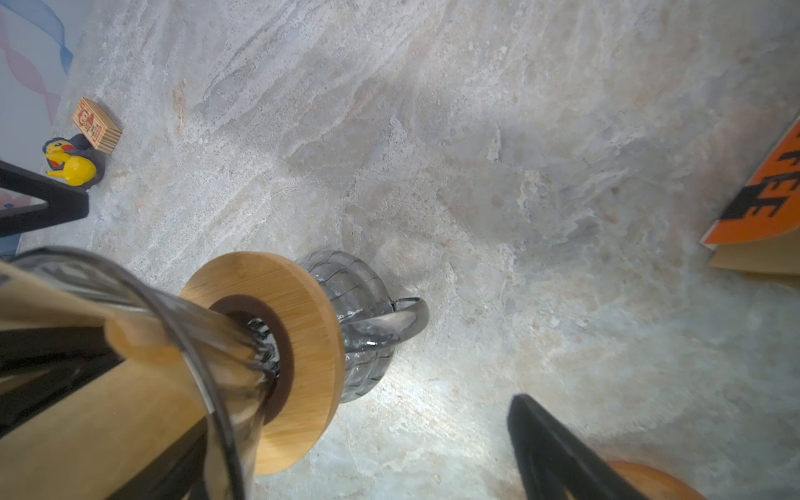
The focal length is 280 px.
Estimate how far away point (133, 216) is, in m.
0.315
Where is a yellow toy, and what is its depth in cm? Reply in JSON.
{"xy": [71, 163], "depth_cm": 30.8}
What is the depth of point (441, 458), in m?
0.212
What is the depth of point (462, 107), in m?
0.212
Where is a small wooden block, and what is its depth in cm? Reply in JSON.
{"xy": [96, 125], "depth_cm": 31.5}
